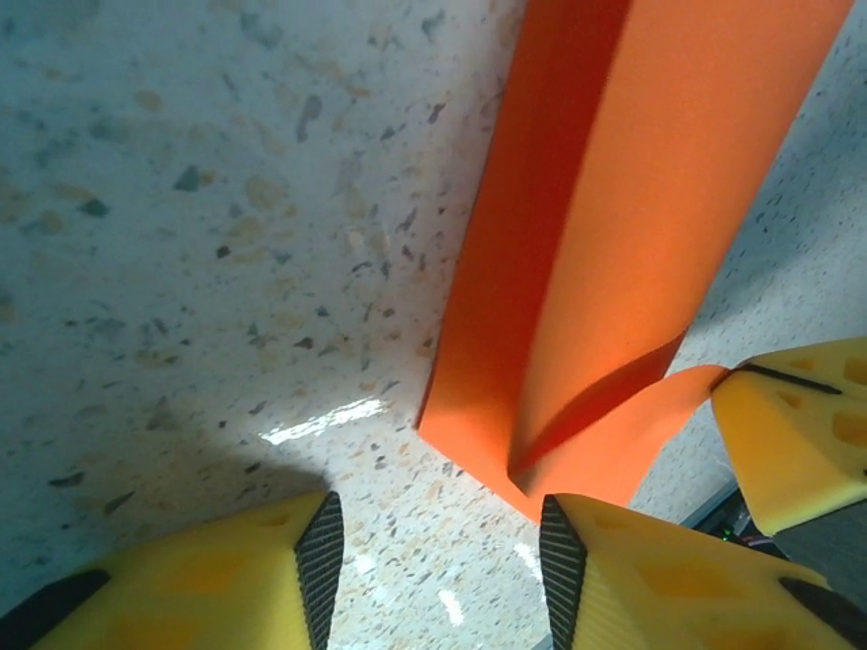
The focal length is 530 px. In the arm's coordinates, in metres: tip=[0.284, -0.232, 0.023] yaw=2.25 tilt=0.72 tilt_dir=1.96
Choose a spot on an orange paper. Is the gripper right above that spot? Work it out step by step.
Orange paper: at (648, 111)
Spot straight below the gripper: (395, 469)
Offset right in the picture ≈ 0.047 m
Offset up in the picture ≈ 0.060 m
Picture right, in the arm's axes = (cos(yaw), sin(yaw)) = (cos(2.25), sin(2.25)) = (-0.628, 0.778)
Picture up, in the arm's axes = (-sin(yaw), cos(yaw)) = (-0.778, -0.628)
Move = offset right × picture right + offset up × picture up = 0.047 × (-0.628, 0.778) + 0.060 × (-0.778, -0.628) = (-0.076, -0.001) m
Goal = tip + move = (0.284, -0.232) + (-0.076, -0.001) = (0.208, -0.233) m
Length of the move = √((-0.076)² + (-0.001)²) = 0.076 m
Lined up (within 0.02 m)? 0.076 ≥ 0.02, so no
